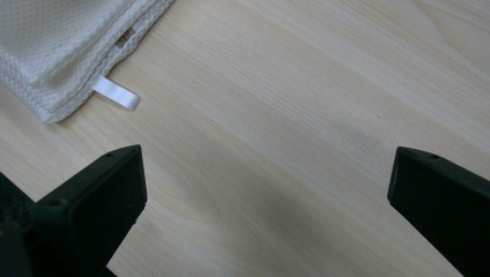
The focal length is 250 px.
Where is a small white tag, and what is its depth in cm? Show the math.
Pixel: (118, 92)
Edges: (96, 82), (136, 105)
Size in the image = √((136 − 96)² + (105 − 82)²) = 46 px
Real size ≈ 3.2 cm
Depth = focal length × real size / size in the image = 250 × 3.2 / 46 = 17.4 cm
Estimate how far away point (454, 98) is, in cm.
15.9
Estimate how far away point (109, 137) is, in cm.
16.6
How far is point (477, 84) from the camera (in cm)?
16.0
